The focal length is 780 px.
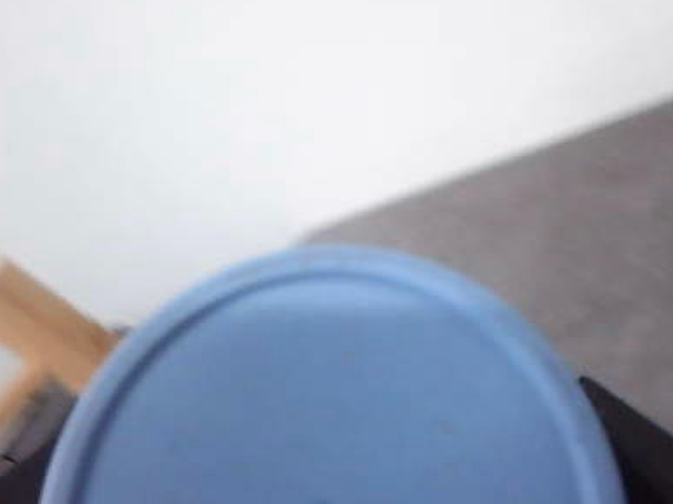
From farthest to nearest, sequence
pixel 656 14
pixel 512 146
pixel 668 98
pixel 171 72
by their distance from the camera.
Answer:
pixel 171 72, pixel 512 146, pixel 668 98, pixel 656 14

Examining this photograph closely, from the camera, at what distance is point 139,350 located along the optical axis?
0.085 meters

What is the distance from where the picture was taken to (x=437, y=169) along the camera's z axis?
2.976 feet

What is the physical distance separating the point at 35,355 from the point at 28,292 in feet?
0.071

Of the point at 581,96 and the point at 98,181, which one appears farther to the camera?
the point at 98,181

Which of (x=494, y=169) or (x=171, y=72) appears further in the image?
(x=171, y=72)

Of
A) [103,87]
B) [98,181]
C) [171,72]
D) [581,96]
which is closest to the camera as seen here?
[581,96]

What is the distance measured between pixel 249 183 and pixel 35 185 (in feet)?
1.255

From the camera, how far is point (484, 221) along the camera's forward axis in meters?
0.795

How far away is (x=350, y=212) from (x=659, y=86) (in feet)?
1.516

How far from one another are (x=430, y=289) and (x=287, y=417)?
2.0cm

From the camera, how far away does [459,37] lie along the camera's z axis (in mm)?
738

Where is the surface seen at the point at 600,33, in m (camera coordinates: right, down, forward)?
(0.225, -0.186, 0.659)

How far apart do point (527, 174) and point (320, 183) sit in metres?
0.310

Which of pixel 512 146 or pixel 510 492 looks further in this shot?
pixel 512 146

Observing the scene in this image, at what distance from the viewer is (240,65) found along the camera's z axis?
89.6 centimetres

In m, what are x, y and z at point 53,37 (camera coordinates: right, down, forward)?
(-0.344, -0.262, 0.961)

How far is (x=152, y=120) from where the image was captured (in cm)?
102.8

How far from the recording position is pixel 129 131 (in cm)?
105.8

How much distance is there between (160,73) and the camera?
95.4cm

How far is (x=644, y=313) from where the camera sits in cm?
53.4

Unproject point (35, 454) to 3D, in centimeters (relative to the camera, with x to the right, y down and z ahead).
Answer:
(-3.8, 2.6, 10.2)

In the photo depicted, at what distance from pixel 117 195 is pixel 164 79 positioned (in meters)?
0.286
